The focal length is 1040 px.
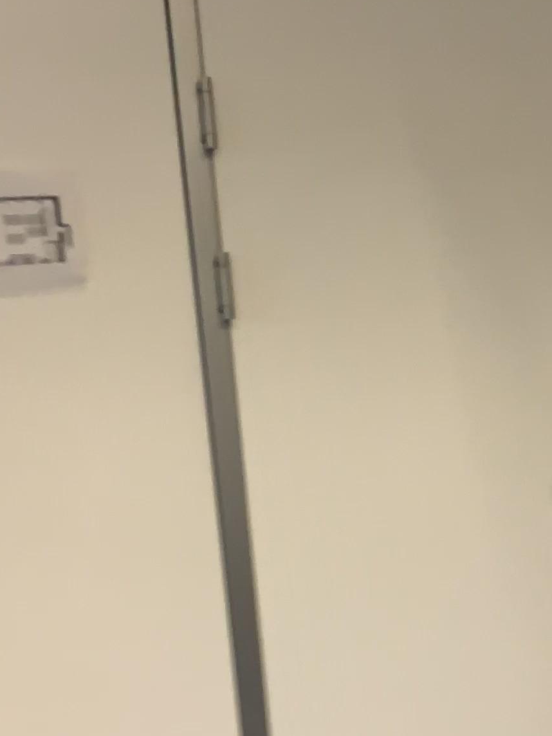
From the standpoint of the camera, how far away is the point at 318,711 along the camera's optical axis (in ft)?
6.67

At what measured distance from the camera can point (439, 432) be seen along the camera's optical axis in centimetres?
215

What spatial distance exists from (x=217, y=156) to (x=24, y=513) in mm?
722

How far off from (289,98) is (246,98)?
89 millimetres

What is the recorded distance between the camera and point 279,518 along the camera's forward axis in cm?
199

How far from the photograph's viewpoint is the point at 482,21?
2163 mm

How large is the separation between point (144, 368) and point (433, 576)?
767 millimetres

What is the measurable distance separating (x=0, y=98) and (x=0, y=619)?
87 cm

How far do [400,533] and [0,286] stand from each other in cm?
93

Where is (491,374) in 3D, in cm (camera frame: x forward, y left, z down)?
(220, -46, 1)

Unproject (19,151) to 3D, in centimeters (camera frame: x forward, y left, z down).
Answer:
(177, 43, -36)

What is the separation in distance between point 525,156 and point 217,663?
122 cm

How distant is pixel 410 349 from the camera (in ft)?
6.93

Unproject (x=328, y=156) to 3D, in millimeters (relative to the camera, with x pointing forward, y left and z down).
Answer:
(2017, -99, -399)

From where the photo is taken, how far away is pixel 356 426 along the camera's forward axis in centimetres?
206

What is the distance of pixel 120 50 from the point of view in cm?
184

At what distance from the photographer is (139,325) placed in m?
1.86

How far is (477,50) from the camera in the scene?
2.16 m
